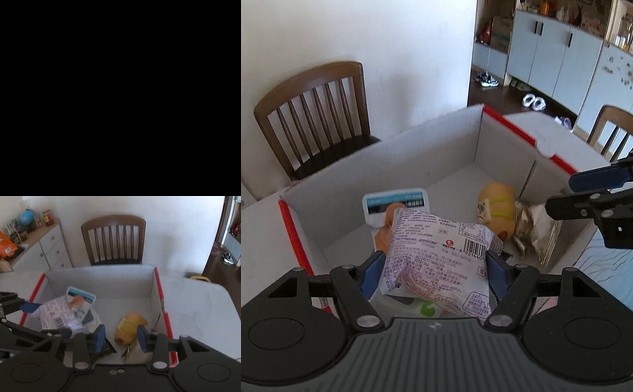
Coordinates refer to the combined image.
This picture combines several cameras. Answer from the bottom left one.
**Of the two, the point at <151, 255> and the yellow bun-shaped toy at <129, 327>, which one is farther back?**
point at <151, 255>

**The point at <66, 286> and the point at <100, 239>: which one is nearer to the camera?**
point at <66, 286>

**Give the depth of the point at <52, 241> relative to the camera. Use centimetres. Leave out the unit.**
86.4

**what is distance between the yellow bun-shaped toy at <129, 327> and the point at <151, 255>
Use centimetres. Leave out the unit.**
94.6

